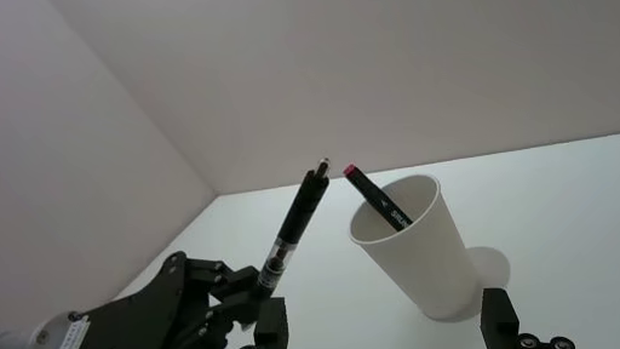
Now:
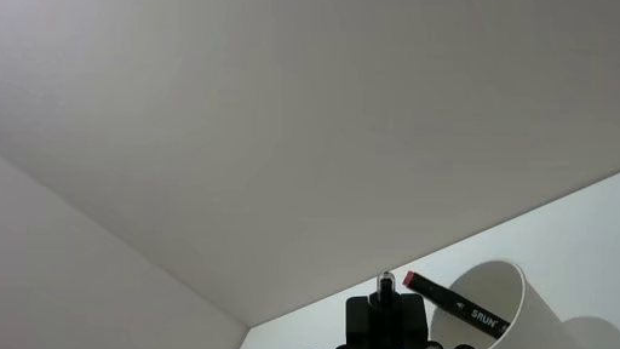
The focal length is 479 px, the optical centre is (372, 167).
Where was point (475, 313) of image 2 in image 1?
[394, 213]
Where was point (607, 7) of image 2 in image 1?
out of view
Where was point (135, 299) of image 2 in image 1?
[116, 140]
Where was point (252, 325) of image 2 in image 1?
[220, 193]
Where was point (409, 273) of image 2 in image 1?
[351, 165]
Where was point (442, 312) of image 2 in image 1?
[368, 205]
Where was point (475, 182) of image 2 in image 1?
[441, 114]
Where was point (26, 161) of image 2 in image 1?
out of view
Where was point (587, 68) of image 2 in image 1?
[562, 35]
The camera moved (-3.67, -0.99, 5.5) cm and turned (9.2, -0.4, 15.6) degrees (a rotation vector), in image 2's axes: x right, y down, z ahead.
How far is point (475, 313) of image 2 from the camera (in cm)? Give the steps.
Same point in image 1: (394, 213)
Lens distortion: small
Without the rotation = (394, 213) rotated by (-9.2, 0.4, -15.6) degrees = (420, 283)
Shift in x = 420 − 475 = -55 px
Pixels from centre = 420 − 372 = 48 px
Depth = (focal length × move right − pixels from centre × move ahead) / shift = (479 × (-3.67) − 48 × 5.5) / (-55) = (-1757.93 − 264) / (-55) = -2021.93 / (-55) = 36.8 cm
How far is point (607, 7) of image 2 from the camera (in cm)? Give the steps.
Same point in image 1: out of view, so can't triangulate
Depth by eye ≈ 39.9 cm
